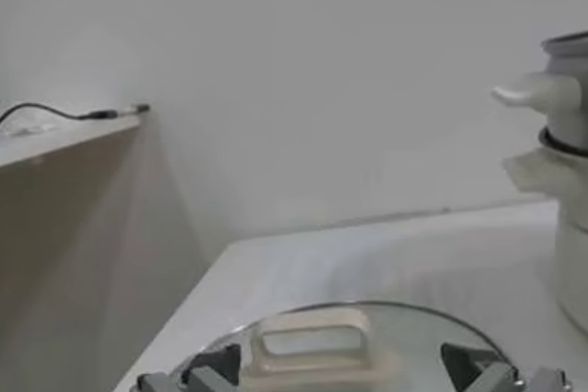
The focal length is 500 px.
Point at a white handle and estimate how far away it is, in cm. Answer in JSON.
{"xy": [546, 91], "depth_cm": 32.9}
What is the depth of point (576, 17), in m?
0.613
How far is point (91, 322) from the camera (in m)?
0.857
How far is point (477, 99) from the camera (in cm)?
66.2
